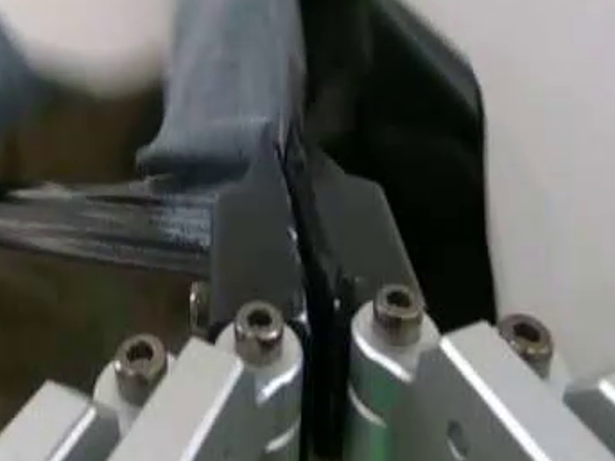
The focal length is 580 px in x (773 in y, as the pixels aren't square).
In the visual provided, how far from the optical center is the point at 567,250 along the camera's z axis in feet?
1.644

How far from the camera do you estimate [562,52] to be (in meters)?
0.466

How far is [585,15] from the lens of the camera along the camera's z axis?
45.8cm

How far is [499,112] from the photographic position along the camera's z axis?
0.480 m

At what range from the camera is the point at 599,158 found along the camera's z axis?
482 millimetres

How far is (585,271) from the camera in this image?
50.4 cm

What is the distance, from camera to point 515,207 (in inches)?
19.51

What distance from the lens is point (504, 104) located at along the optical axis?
479 millimetres

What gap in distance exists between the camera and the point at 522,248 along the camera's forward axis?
0.503 metres
